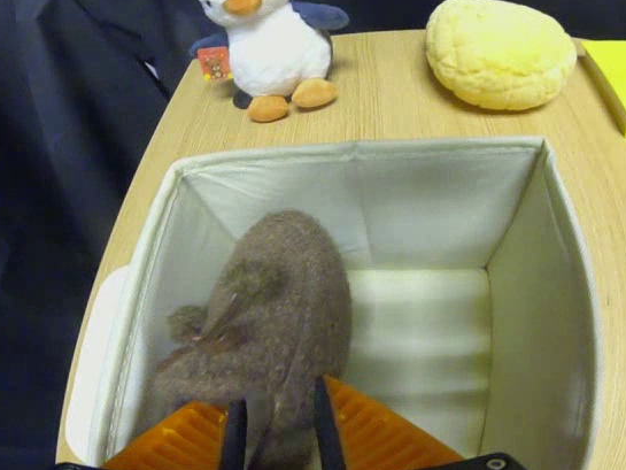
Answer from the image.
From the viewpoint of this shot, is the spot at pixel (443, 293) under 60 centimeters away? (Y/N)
Y.
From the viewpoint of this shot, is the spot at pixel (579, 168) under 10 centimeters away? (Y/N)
N.
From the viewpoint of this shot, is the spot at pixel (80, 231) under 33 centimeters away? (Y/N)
N.
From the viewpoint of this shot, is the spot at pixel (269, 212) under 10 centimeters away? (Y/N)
N.
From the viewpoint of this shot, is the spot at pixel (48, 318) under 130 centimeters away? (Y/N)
Y.
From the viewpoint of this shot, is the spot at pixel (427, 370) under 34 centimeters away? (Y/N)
Y.
